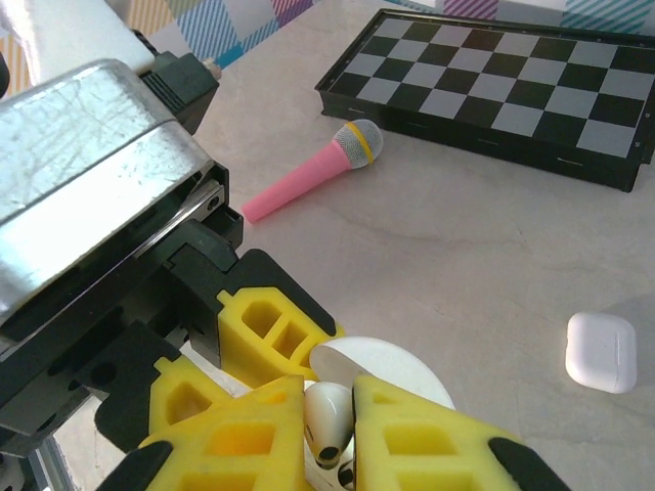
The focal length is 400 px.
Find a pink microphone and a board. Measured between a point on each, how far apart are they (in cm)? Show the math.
Pink microphone: at (353, 148), depth ≈ 43.5 cm
Board: at (554, 99), depth ≈ 41.0 cm
Offset in the image plane ≈ 21.0 cm
Depth offset = 43.5 - 41.0 = 2.5 cm
Distance = √(offset in the image plane² + depth offset²) = √(21.0² + 2.5²) = 21.1 cm
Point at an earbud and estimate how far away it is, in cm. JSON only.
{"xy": [329, 401], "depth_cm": 8.5}
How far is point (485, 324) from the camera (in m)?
0.345
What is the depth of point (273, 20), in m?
0.728
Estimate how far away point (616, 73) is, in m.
0.410
